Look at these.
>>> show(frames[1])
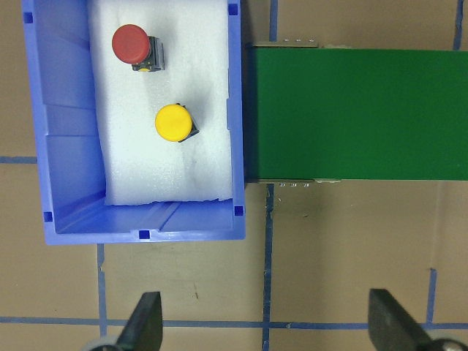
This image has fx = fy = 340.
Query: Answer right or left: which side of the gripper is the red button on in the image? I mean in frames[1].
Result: left
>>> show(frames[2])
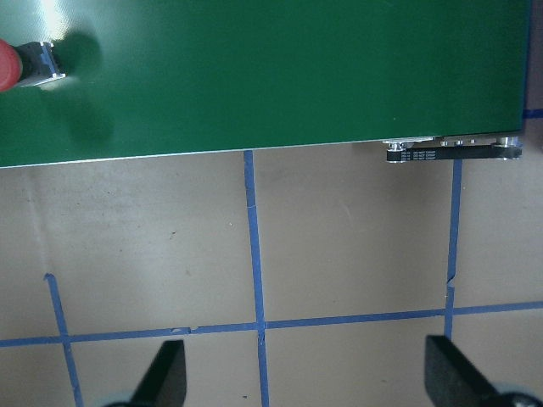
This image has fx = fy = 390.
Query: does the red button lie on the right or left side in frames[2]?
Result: left
